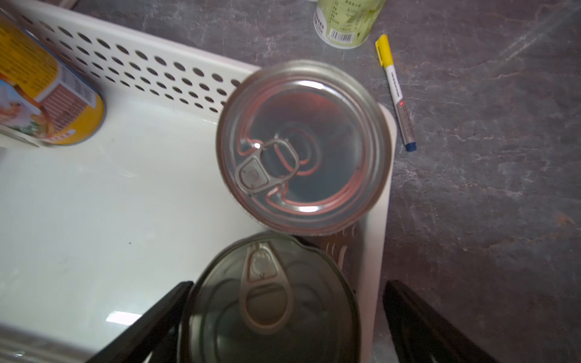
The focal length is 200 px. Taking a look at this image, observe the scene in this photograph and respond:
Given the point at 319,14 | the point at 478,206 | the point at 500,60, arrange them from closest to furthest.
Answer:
the point at 478,206 → the point at 319,14 → the point at 500,60

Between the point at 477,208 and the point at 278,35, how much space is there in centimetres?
29.4

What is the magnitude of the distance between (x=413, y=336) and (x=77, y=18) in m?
0.258

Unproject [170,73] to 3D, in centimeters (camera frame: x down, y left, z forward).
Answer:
(-7.9, 9.4, 16.4)

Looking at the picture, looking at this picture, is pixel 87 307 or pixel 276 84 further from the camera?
pixel 87 307

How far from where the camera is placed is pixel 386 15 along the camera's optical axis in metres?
0.275

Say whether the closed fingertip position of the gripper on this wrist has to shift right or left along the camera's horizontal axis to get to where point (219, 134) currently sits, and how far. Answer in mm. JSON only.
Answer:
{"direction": "left", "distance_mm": 33}

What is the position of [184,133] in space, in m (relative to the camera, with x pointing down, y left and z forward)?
(-0.043, 0.106, 0.212)

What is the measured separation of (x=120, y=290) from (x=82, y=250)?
49 mm

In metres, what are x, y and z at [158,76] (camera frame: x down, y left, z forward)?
(-0.080, 0.108, 0.171)

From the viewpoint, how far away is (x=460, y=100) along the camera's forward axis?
25.2 cm

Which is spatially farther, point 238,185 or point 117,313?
point 117,313

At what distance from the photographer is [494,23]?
28.7 cm

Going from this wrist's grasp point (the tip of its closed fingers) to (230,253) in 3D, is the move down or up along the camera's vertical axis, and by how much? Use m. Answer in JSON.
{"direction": "up", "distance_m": 0.019}

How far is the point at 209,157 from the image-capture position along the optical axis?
20.8 centimetres

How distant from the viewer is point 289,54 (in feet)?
0.813

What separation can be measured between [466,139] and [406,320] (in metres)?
0.249

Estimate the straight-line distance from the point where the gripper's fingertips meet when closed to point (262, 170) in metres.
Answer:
0.056

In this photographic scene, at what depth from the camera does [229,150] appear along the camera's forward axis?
98 mm

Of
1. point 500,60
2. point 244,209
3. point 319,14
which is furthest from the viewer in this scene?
point 500,60

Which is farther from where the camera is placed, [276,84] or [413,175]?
[413,175]

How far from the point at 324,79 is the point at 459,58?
278mm

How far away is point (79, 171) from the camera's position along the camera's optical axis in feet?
0.638

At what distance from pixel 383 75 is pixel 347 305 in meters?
0.252

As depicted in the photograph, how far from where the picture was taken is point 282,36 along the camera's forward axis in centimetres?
25.3

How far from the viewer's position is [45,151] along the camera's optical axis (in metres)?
0.195

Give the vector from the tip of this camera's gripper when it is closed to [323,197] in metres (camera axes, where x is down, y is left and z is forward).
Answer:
(-0.042, -0.017, 0.002)
